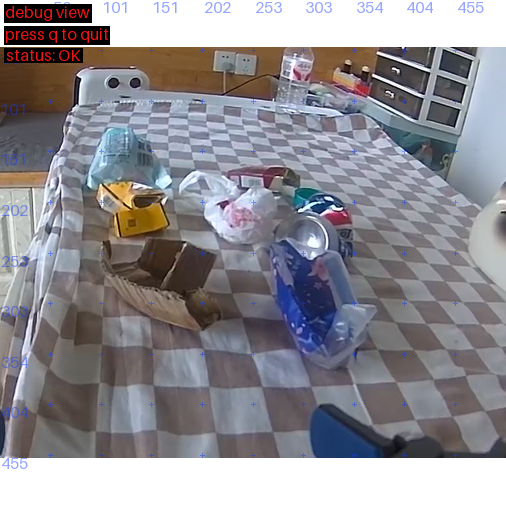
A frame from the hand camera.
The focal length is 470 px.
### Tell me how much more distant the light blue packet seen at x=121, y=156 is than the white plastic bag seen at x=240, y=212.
15.3 cm

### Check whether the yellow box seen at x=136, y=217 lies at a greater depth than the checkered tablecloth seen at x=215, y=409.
Yes

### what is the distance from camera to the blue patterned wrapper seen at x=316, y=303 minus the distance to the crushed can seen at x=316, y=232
-12.0 cm

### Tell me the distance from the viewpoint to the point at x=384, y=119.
155.2 cm

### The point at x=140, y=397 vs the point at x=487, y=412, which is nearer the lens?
The point at x=140, y=397

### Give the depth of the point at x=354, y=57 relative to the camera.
192.7 cm

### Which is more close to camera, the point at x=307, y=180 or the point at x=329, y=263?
The point at x=329, y=263

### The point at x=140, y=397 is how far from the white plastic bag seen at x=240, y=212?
20.8 cm

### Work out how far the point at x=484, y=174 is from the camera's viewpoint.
148.2 cm

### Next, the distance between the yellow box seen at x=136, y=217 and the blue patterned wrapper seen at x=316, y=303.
22.2 cm

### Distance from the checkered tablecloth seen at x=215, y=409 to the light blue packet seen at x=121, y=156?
40.3 cm

